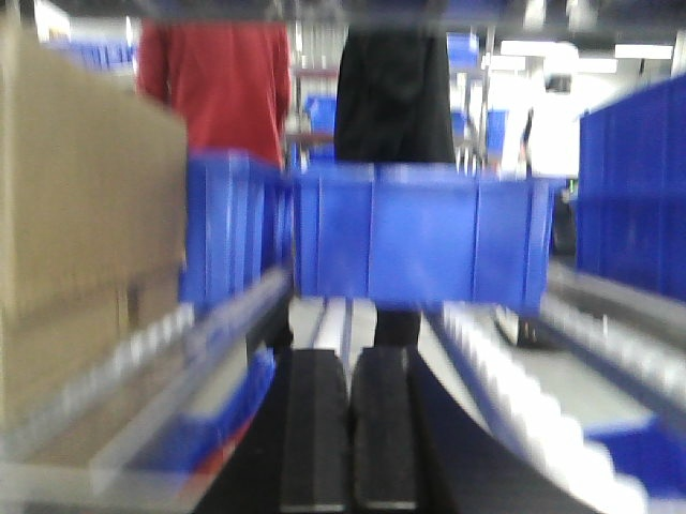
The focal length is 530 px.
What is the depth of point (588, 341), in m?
0.55
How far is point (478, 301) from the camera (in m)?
0.68
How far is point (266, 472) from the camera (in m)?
0.07
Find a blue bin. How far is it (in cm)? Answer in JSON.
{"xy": [401, 236], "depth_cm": 67.7}
